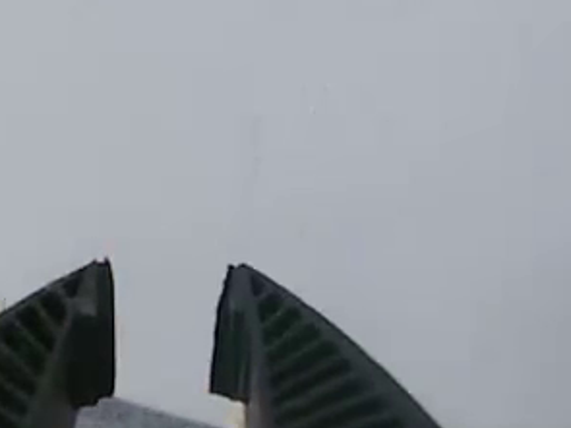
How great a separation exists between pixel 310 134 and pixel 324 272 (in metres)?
0.07

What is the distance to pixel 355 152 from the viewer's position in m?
0.36

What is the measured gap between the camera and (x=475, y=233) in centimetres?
36.1

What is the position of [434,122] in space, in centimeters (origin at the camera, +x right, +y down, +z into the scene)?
(5.6, -3.5, 33.8)

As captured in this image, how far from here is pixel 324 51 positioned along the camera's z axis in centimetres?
33.4

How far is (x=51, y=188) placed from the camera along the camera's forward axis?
0.42 meters

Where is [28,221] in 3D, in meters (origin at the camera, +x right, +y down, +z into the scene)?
(-0.132, 0.005, 0.440)

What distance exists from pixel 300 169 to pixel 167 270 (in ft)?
0.33

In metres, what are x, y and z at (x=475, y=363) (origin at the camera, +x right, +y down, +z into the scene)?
(0.081, 0.064, 0.403)

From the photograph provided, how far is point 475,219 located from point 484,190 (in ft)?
0.05

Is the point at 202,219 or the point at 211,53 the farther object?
the point at 202,219

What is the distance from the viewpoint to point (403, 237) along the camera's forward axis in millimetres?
373

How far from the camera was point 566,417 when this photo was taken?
0.41 m

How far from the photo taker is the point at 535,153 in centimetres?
33.2

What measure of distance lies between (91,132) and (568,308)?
0.701 feet

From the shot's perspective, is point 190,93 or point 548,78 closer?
point 548,78

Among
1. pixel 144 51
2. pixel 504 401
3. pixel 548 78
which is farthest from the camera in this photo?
pixel 504 401

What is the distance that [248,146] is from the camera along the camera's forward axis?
1.217 ft

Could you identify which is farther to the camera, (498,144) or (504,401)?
(504,401)

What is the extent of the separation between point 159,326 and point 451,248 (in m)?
0.16

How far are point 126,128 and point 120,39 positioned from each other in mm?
45

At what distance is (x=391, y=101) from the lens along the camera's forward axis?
337 millimetres

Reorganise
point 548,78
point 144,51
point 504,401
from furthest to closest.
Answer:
point 504,401 → point 144,51 → point 548,78
